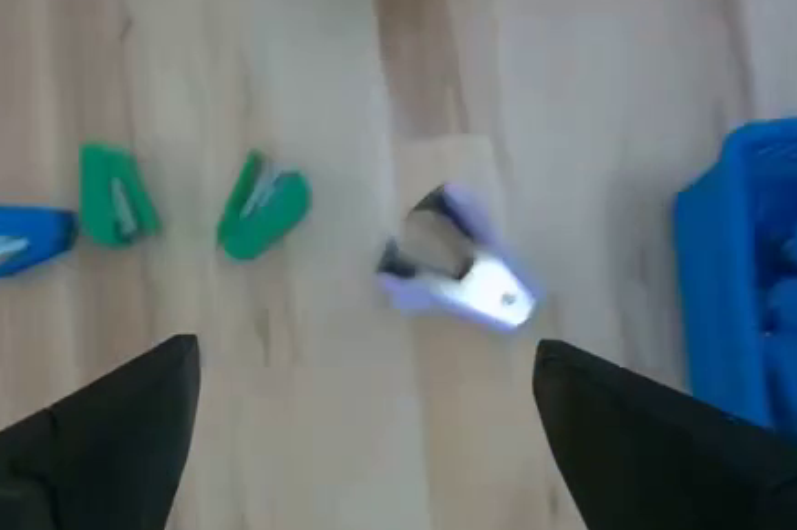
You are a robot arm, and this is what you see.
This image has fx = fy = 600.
How far left or right of the fingertips is the silver staple remover at (461, 273)? A rough figure will do. Answer: 4 cm to the right
So how far away from us is the silver staple remover at (461, 273) in this picture? A rough figure will do. Answer: 21 cm
